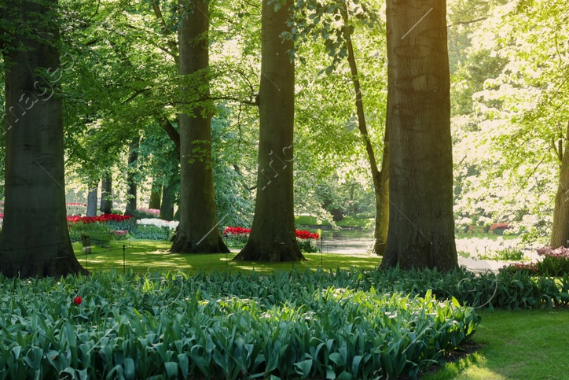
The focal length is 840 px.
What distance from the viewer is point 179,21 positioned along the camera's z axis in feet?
30.0

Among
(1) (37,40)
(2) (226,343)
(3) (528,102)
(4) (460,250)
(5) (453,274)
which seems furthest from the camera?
(4) (460,250)

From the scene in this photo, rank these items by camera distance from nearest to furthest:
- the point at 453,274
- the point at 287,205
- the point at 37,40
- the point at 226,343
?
the point at 226,343 < the point at 453,274 < the point at 37,40 < the point at 287,205

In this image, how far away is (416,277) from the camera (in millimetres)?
9675

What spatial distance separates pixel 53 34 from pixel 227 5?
36.1 ft

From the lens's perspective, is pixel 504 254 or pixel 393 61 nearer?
pixel 393 61

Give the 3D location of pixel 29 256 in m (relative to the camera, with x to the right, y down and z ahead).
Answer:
(-3.65, 0.94, 12.34)

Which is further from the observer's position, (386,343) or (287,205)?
(287,205)

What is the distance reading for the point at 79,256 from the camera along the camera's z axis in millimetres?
18467

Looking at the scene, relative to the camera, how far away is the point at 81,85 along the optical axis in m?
15.8

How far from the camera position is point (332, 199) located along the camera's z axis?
1810 inches

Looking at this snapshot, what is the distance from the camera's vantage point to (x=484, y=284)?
9.91 metres

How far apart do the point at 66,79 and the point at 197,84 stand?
2628 mm

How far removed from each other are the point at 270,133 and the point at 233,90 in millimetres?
3011

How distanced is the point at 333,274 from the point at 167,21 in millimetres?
9021

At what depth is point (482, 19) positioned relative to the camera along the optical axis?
22337 millimetres

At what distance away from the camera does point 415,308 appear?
7456mm

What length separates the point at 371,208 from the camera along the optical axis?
214 feet

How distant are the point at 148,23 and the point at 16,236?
1244 cm

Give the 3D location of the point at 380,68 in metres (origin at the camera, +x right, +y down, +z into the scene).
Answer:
(2.46, -3.09, 21.30)

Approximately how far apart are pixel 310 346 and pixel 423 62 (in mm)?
4692

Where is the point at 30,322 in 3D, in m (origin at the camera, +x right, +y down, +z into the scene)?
(-1.96, 1.01, 6.68)

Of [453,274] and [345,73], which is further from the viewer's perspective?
[345,73]
